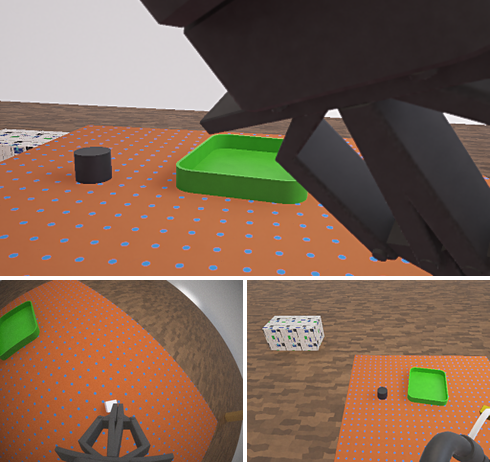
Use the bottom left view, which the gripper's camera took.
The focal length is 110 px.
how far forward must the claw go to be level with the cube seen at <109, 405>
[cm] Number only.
5.9
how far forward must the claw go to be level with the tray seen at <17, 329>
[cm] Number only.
10.8
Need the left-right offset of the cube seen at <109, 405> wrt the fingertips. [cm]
left: 2.3
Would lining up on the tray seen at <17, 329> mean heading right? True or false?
False.
